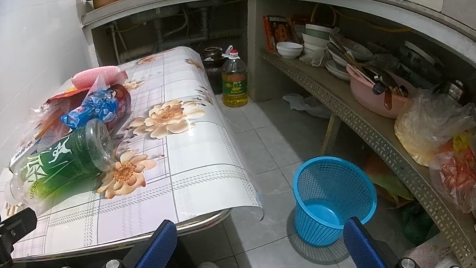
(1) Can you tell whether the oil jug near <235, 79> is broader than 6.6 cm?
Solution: Yes.
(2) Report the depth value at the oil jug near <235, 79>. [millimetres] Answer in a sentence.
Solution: From where the picture was taken, the oil jug near <235, 79> is about 1119 mm away.
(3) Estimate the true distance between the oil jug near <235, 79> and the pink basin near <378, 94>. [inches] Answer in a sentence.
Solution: The pink basin near <378, 94> lies at a distance from the oil jug near <235, 79> of about 34.8 in.
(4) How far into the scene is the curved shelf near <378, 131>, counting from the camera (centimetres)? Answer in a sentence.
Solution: The camera sees the curved shelf near <378, 131> at a depth of 49.4 cm.
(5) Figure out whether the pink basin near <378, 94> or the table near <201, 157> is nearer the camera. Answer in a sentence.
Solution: In the depth comparison of the table near <201, 157> and the pink basin near <378, 94>, the closer one is the table.
